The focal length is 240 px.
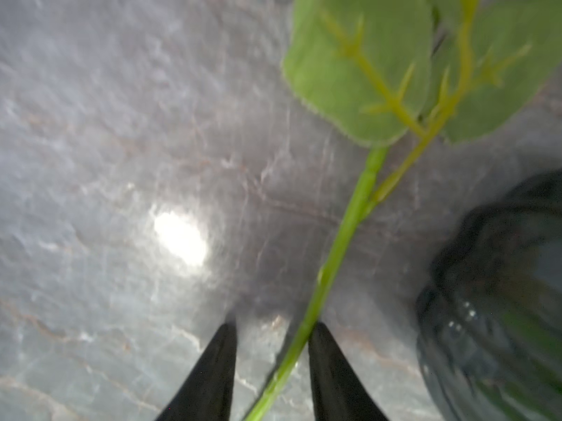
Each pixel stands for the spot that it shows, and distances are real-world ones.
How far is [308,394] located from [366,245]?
70mm

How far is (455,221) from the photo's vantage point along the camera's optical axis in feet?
0.290

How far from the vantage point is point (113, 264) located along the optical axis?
8.8cm

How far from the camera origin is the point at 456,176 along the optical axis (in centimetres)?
8.4

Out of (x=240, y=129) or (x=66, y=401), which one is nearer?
(x=240, y=129)

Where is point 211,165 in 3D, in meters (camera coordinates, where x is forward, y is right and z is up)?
(0.079, -0.024, 0.015)

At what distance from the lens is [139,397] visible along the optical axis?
0.105m

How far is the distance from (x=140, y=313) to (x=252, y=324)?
0.149 feet

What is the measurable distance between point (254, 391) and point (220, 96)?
114 mm

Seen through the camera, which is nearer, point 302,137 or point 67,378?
point 302,137

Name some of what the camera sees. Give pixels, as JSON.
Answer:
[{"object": "purple vase", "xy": [522, 299]}]

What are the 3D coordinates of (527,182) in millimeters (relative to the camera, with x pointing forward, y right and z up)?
(85, 84, 9)

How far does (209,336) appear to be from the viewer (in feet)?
0.322

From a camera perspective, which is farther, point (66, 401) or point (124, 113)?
point (66, 401)

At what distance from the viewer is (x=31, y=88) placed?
7.0 centimetres

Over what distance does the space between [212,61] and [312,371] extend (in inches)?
4.35

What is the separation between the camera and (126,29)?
0.221 feet

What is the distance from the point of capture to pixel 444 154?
8.2cm
